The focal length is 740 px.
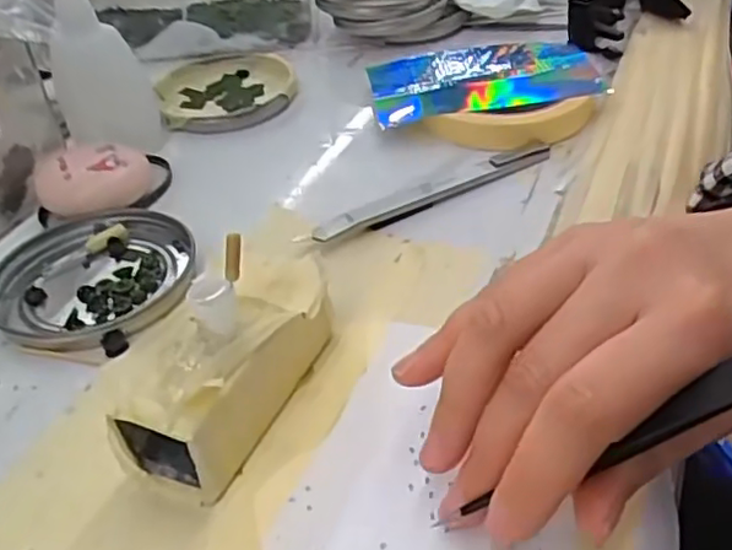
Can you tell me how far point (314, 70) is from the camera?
0.480m

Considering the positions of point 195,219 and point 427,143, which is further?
point 195,219

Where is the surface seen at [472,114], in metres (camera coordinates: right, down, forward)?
(0.055, -0.082, 0.374)

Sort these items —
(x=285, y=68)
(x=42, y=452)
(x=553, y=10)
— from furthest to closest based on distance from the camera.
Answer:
1. (x=553, y=10)
2. (x=285, y=68)
3. (x=42, y=452)

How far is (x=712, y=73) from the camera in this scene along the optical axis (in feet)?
1.326

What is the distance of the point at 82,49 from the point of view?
0.381 meters

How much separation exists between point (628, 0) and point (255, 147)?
28.3 cm

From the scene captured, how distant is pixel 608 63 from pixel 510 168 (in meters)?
0.136

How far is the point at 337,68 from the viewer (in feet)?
1.567

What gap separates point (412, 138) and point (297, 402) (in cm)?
17.5

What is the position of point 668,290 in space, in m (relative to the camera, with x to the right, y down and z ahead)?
(0.077, 0.004, 0.181)

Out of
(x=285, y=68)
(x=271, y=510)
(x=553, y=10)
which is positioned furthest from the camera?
(x=553, y=10)

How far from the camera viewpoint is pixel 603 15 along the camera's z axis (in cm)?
44.5

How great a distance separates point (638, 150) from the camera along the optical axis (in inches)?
13.63

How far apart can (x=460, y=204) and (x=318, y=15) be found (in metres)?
0.213

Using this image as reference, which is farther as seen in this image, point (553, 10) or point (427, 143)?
point (553, 10)

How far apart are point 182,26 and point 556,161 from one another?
0.267 m

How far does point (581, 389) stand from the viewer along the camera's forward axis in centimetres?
17.3

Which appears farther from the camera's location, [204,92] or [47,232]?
[204,92]

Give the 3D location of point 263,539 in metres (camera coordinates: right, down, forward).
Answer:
(-0.029, 0.077, 0.224)

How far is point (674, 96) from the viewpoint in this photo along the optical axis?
1.251ft

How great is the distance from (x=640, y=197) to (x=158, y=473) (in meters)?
0.226

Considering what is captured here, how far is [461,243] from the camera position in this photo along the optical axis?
32.0 cm
